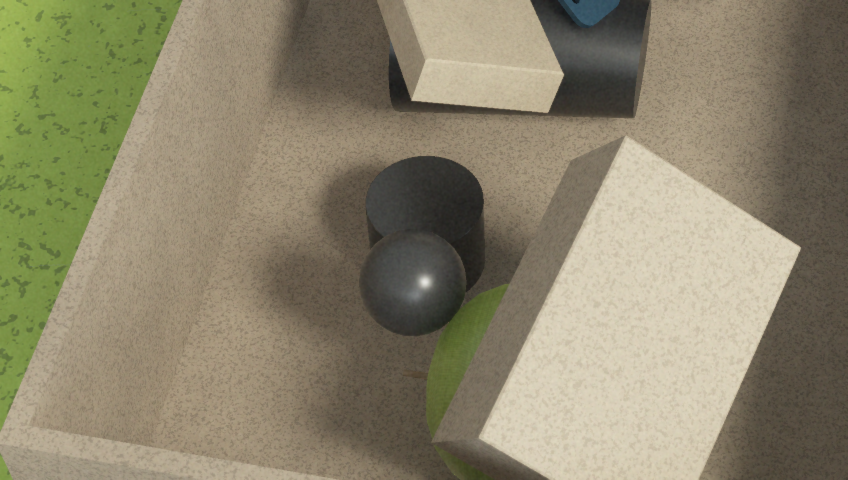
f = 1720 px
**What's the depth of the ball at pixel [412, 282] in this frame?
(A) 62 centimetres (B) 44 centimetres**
A

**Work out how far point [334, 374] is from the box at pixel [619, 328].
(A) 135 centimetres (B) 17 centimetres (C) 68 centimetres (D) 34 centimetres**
B

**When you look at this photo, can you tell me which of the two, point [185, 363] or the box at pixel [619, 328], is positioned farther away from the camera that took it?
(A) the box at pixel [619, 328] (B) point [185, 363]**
B

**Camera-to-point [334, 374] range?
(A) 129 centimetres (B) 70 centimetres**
B

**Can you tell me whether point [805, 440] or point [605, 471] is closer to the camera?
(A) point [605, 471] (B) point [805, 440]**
A

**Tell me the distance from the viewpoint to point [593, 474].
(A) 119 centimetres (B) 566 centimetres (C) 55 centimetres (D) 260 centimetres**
C

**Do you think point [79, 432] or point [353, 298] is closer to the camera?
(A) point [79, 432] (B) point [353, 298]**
A

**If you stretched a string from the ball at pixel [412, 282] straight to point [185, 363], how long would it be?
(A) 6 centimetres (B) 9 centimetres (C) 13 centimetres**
C

